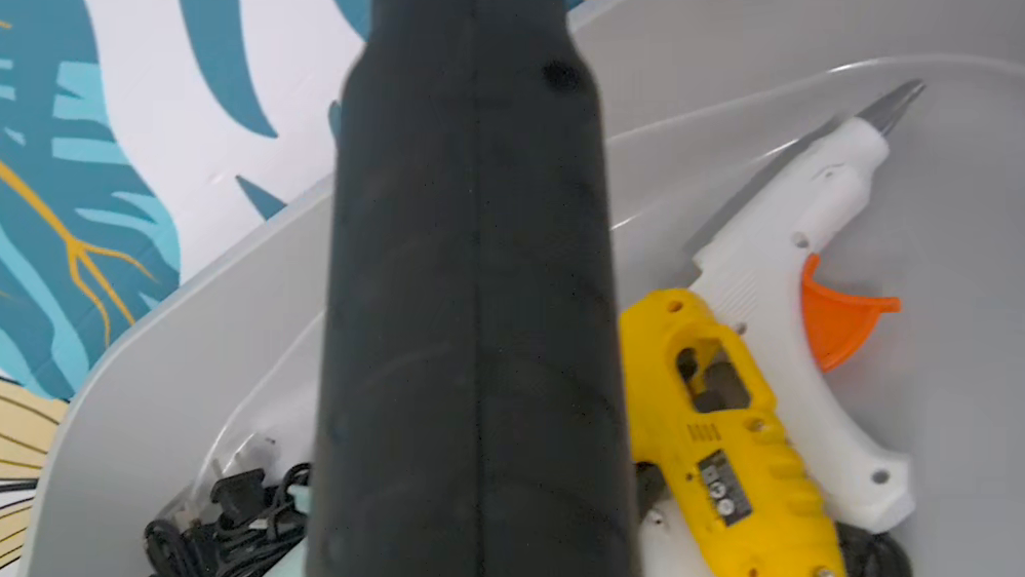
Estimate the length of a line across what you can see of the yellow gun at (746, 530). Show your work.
Physical size ≈ 3.7 cm
Opposite edges: (704, 555), (819, 489)
Size in pixels = √((819 - 704)² + (555 - 489)²) = 133 px
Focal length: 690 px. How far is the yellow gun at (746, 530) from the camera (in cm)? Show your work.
Depth = focal length × physical size / size in pixels = 690 × 3.7 / 133 = 19.2 cm
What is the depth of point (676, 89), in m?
0.26
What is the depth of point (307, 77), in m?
0.31
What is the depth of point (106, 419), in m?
0.35
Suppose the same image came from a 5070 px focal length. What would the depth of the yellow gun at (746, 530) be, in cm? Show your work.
Depth = focal length × physical size / size in pixels = 5070 × 3.7 / 133 = 141.0 cm
